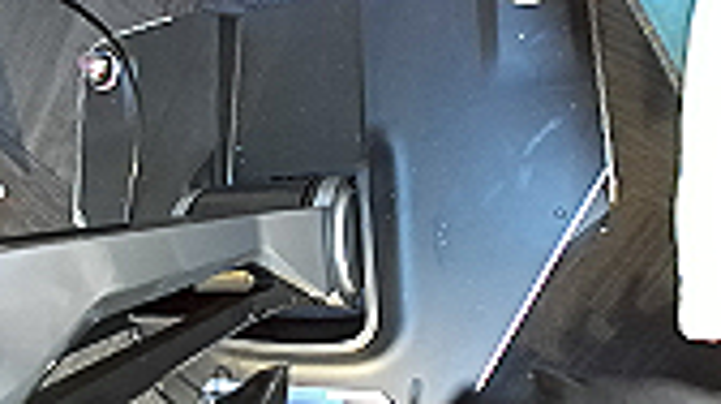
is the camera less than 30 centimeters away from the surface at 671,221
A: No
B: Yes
A
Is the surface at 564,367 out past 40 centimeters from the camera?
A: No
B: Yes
B
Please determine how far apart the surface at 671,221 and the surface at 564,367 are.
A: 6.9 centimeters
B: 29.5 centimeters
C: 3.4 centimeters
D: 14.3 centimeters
B
